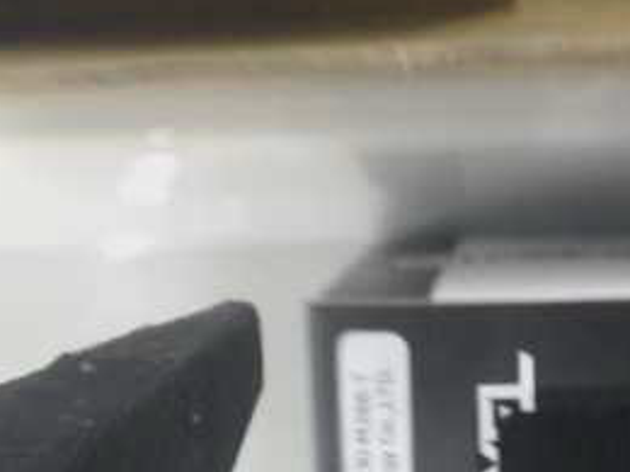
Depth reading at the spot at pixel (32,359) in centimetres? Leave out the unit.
24.5
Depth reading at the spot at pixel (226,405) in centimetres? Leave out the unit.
14.5
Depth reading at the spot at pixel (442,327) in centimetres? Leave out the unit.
17.3
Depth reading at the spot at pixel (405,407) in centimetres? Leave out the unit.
17.6
